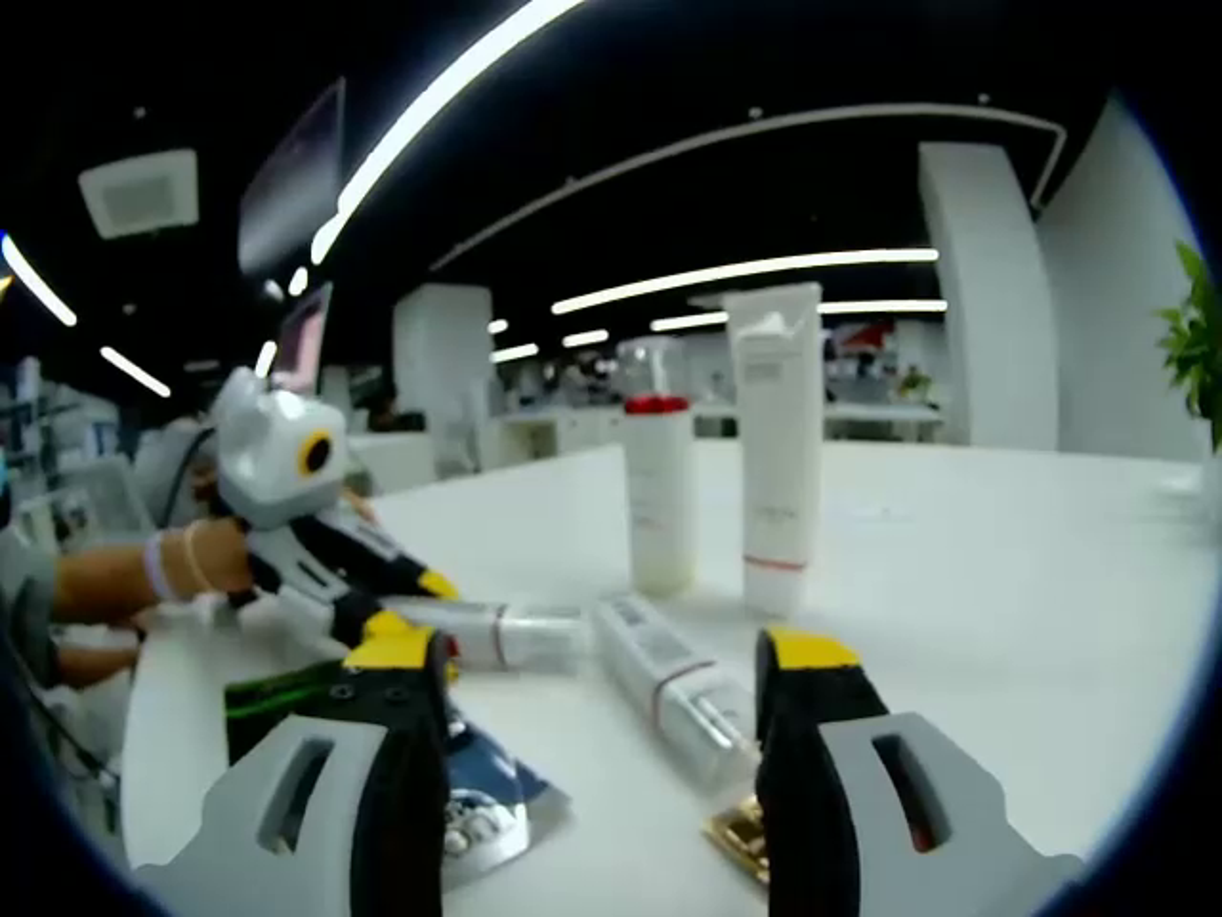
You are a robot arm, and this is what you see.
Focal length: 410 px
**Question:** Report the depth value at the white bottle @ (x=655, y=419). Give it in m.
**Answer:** 0.241 meters

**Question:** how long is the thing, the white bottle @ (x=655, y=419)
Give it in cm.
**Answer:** 12.9 centimeters

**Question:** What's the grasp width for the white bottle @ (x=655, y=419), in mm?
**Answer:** 42 millimeters

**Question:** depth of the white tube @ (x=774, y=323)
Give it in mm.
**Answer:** 194 millimeters

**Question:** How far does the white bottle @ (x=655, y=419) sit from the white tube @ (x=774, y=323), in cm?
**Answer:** 8.9 centimeters

